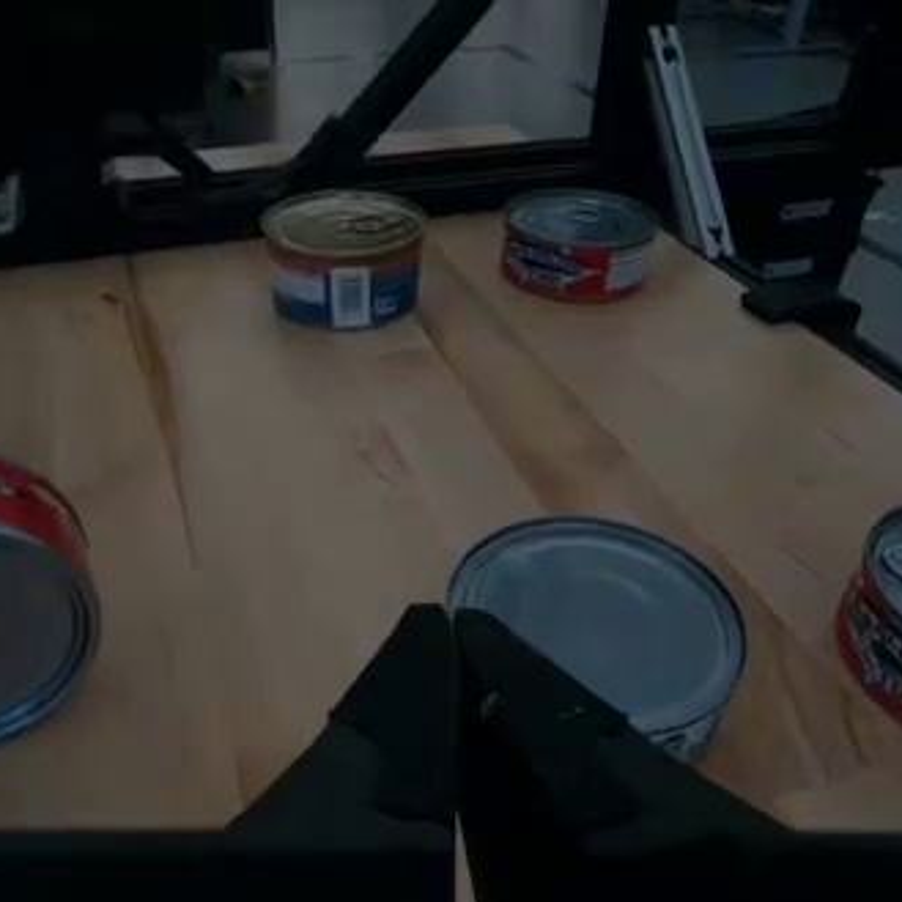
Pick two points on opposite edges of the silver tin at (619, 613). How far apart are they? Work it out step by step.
True size: about 8.2 cm
Endpoints: (497, 533), (735, 690)
Size in pixels = sqrt((735 - 497)^2 + (690 - 533)^2) = 285 px
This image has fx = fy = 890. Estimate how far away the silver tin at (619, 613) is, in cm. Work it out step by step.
Depth = focal length * true size / size in pixels = 890 * 8.2 / 285 = 25.6 cm
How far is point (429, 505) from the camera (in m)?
0.34
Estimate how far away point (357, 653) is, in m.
0.28
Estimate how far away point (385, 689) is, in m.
0.08
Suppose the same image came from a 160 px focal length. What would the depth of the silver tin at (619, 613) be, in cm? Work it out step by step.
Depth = focal length * true size / size in pixels = 160 * 8.2 / 285 = 4.6 cm
